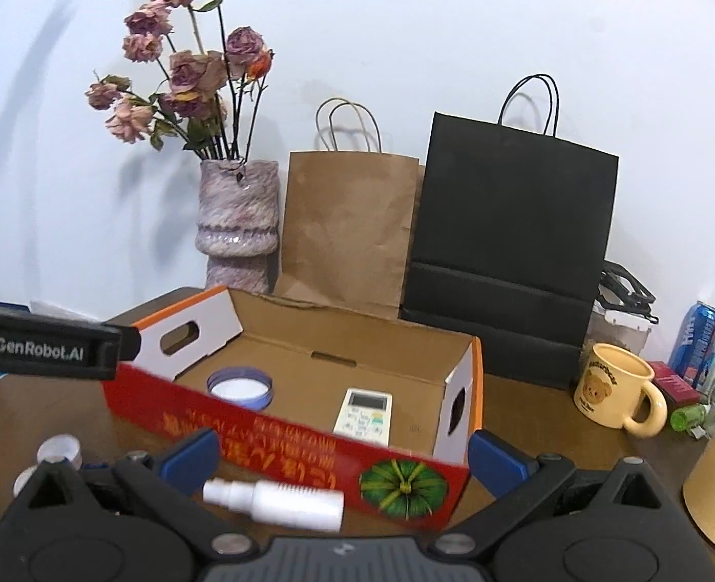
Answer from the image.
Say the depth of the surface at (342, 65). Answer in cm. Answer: 55.3
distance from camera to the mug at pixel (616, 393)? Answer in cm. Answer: 36.9
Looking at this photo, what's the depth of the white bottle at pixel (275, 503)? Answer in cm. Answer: 21.6
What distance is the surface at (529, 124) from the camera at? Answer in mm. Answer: 507
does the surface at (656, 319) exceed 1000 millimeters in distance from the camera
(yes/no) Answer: no
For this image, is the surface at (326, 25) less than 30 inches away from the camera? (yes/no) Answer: yes
